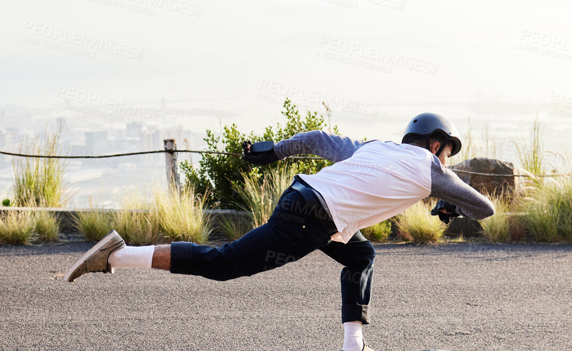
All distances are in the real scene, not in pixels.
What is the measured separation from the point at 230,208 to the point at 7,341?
632cm

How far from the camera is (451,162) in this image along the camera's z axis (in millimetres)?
14360

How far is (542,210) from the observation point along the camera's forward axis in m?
10.6

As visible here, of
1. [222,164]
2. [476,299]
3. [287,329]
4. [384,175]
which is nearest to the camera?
[384,175]

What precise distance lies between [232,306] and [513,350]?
2.55 m

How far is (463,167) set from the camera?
1285 cm

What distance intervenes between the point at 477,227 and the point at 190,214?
424 centimetres

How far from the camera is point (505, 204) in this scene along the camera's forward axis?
39.2ft

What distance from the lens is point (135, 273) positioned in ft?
26.5

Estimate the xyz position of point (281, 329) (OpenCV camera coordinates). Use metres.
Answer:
(-0.04, 1.26, 5.92)

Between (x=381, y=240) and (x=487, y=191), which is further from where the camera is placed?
(x=487, y=191)

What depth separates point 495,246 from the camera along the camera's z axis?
978 centimetres

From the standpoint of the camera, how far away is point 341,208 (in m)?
4.05

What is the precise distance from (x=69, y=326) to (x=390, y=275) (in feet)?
11.7

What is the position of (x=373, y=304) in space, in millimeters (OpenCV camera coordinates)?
(818, 1210, 6731)

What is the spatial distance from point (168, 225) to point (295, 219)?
6.09 meters

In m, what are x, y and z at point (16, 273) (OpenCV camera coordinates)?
(-2.95, 1.08, 8.03)

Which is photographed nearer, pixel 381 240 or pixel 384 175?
pixel 384 175

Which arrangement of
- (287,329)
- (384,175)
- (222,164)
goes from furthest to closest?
1. (222,164)
2. (287,329)
3. (384,175)

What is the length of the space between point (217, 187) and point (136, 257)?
790 centimetres

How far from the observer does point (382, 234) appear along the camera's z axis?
398 inches

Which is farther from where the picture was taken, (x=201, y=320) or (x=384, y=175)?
(x=201, y=320)

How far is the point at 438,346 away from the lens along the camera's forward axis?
5.45m
